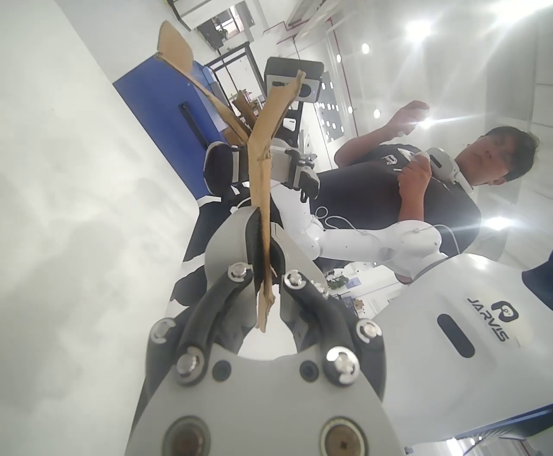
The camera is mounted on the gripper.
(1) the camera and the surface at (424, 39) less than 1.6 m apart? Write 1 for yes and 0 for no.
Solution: 0
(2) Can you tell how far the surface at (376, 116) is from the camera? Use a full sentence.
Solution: In this image, the depth of the surface at (376, 116) is roughly 589.4 cm.
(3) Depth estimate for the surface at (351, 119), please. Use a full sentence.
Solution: The estimated depth of the surface at (351, 119) from the camera is 679.2 cm.
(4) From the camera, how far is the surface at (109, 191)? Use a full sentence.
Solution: The surface at (109, 191) appears at a camera distance of 34.3 cm.
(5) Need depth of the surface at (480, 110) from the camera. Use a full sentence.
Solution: From the lens, the surface at (480, 110) is about 324.8 cm away.
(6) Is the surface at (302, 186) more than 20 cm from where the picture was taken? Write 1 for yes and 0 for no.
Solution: 1
